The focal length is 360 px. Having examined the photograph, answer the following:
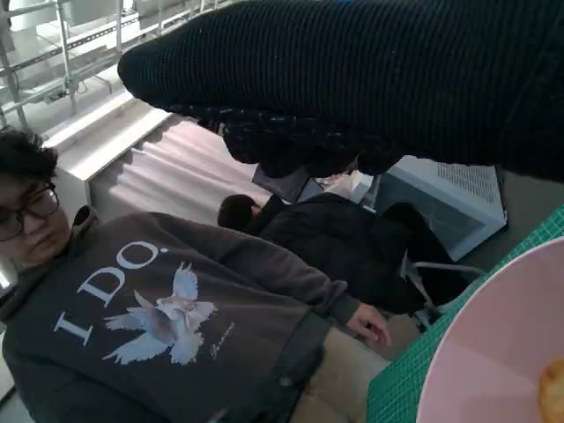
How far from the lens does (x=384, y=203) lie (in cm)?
189.4

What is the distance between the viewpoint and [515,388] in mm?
248

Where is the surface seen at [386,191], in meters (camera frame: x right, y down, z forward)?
(0.549, -0.097, 1.846)

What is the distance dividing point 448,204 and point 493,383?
66.07 inches

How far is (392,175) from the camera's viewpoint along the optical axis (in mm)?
1769

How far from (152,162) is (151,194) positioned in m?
0.42

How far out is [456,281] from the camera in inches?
64.77

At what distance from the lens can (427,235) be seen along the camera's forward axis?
66.75 inches

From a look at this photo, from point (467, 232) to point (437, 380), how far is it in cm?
183.2

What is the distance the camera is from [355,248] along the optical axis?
4.344ft

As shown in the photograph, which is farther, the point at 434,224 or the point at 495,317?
the point at 434,224

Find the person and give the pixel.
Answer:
[168,308]

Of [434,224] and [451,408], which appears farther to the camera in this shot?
[434,224]

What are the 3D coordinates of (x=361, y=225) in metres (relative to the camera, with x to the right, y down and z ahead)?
(0.315, 0.058, 1.384)

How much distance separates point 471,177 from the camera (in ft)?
6.39

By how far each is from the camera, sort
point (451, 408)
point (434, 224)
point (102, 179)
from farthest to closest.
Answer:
point (102, 179) > point (434, 224) > point (451, 408)

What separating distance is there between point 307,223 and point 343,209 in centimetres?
16.5

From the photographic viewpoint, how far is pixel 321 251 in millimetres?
1295
